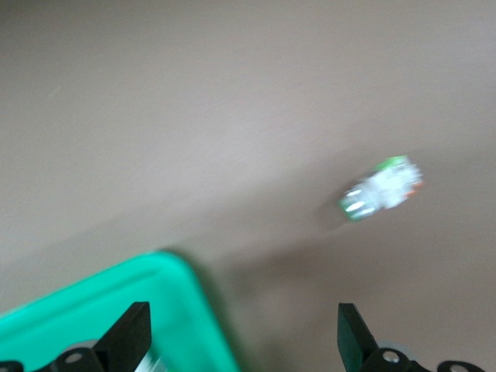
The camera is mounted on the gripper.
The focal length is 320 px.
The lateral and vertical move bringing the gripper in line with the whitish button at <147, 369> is 97mm to the left and 110mm down.
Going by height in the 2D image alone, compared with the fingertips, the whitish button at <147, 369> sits lower.
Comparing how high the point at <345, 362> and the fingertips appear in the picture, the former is lower.
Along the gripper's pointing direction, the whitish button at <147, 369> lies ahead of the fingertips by 112mm.
